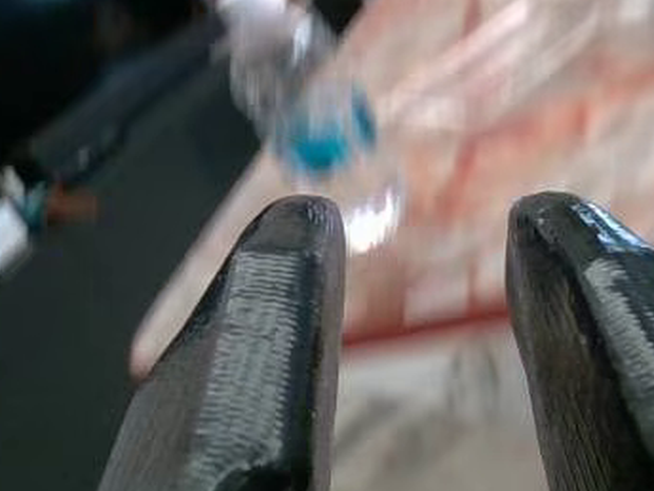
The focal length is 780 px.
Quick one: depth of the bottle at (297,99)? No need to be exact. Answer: 0.34 metres.
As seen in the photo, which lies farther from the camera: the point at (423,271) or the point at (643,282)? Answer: The point at (423,271).
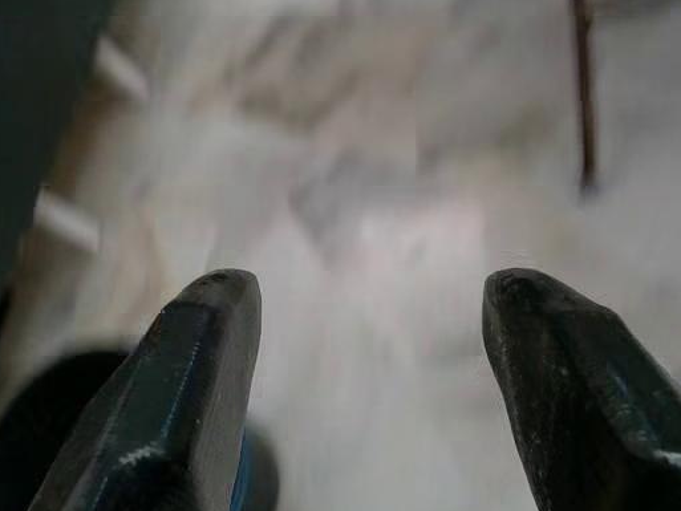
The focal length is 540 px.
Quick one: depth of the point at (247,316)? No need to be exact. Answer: 0.09 metres.
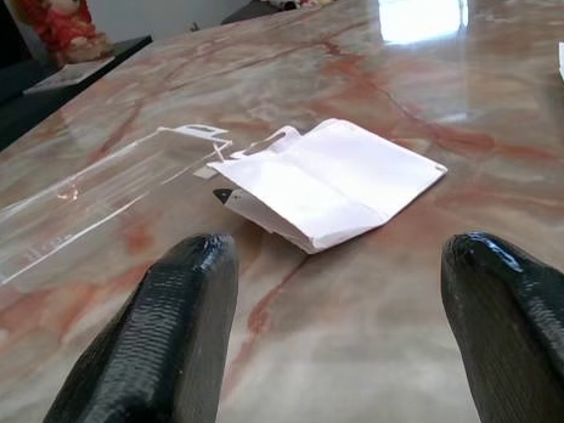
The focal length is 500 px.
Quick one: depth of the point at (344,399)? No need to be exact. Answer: 0.16 metres.
